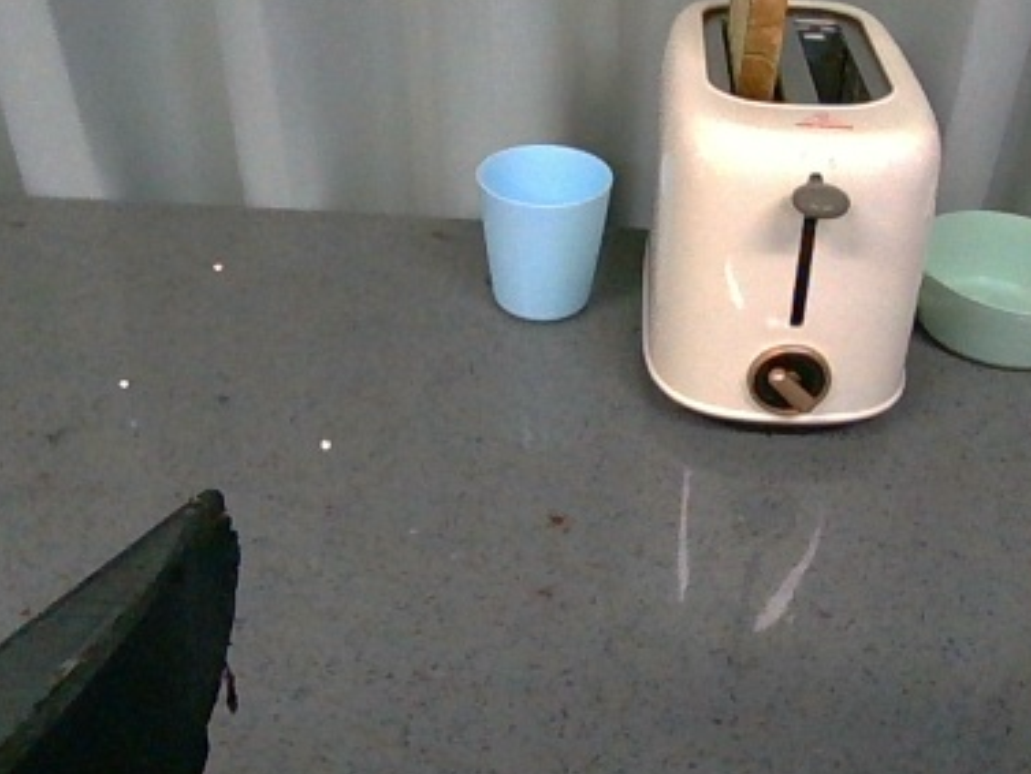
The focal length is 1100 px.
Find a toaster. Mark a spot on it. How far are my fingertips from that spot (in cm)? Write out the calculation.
Where the fingertips would meet: pixel (680, 533), depth ≈ 10.2 cm
Toaster: pixel (794, 203), depth ≈ 46.8 cm
Forward = object depth - fingertip depth = 46.8 - 10.2 = 36.6 cm
Right of the fingertips ≈ 8.1 cm
Down from the fingertips ≈ -6.4 cm
Total distance = √(forward² + right² + down²) = √(36.6² + 8.1² + (-6.4)²) = 38.0 cm
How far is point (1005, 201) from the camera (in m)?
0.749
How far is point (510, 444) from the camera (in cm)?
54.9
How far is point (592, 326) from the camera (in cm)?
64.2
